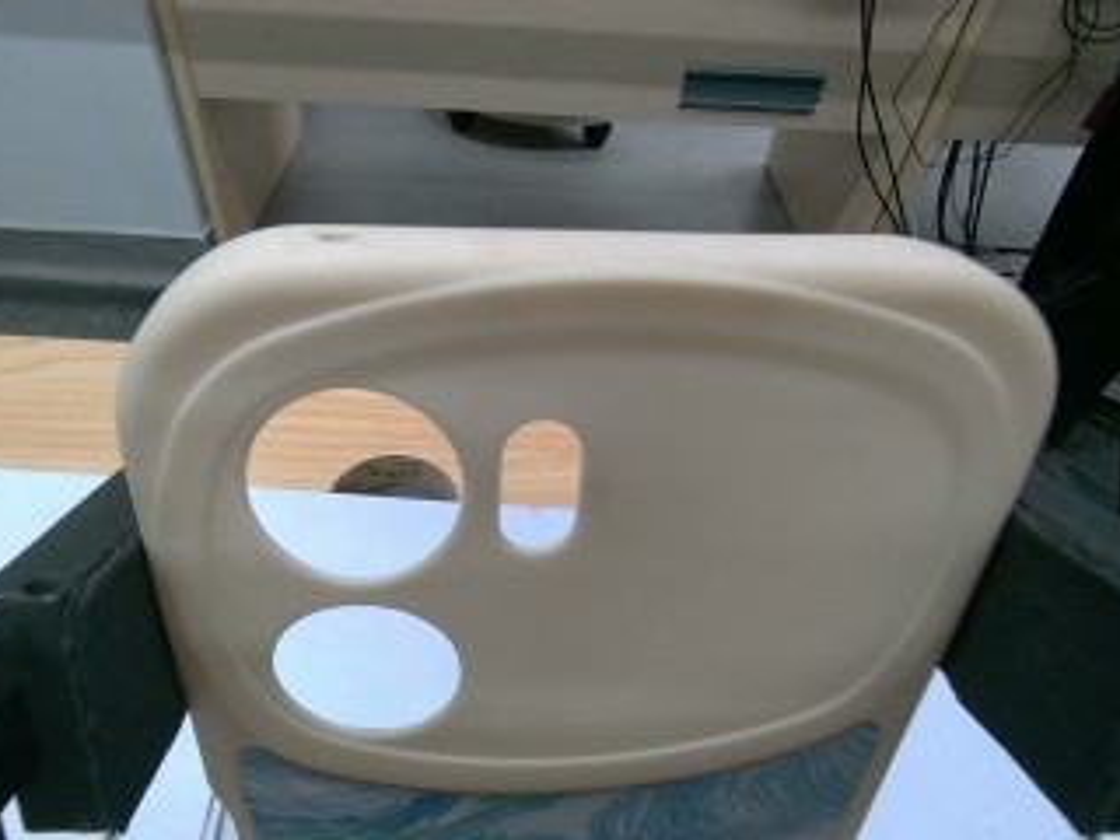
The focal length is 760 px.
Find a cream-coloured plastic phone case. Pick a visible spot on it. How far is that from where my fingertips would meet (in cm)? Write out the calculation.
Where the fingertips would meet: pixel (551, 463), depth ≈ 11.2 cm
Cream-coloured plastic phone case: pixel (796, 383), depth ≈ 6.5 cm
Ahead = object depth − fingertip depth = 6.5 − 11.2 = -4.7 cm
Right of the fingertips ≈ 1.7 cm
Down from the fingertips ≈ -1.0 cm
Total distance = √(ahead² + right² + down²) = √((-4.7)² + 1.7² + (-1.0)²) = 5.1 cm
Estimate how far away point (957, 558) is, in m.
0.073
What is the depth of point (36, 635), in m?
0.061
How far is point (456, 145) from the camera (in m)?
1.836
